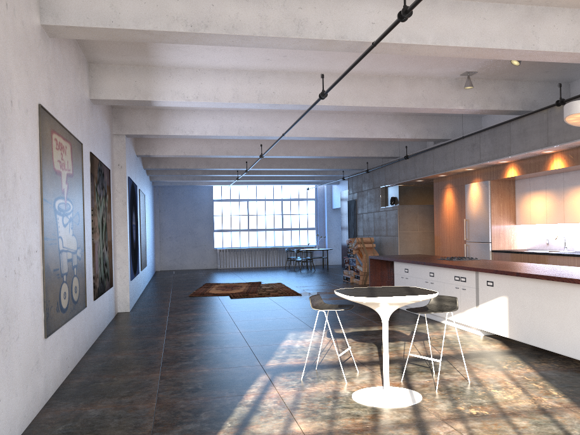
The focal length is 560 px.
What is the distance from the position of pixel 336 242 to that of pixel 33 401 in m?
20.7

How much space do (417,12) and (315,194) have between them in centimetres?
1933

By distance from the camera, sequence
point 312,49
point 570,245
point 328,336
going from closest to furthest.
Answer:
point 312,49
point 328,336
point 570,245

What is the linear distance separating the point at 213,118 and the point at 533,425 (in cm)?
875

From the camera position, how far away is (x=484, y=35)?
20.3ft

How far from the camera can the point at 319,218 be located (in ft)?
82.8

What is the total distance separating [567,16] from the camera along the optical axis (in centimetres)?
640

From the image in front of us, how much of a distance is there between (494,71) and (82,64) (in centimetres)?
616

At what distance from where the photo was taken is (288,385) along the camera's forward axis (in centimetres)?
540

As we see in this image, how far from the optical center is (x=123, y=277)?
36.2 ft

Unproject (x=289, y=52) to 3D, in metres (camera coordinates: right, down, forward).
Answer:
(-0.01, -2.27, 7.82)

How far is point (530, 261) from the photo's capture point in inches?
389

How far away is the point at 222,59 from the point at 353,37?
2.76 m

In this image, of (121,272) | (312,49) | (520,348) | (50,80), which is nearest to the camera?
(50,80)

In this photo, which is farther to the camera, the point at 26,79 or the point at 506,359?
the point at 506,359

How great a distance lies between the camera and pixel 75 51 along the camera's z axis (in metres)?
7.14

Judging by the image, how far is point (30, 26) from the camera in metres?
4.95

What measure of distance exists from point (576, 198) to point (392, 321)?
384cm

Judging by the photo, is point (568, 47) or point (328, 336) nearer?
point (568, 47)

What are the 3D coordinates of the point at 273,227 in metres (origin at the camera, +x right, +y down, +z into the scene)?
(-0.73, 0.44, 24.95)

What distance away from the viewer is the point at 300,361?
640 centimetres

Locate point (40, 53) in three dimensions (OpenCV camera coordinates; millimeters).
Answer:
(-2298, -1508, 5285)

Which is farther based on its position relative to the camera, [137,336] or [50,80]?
[137,336]
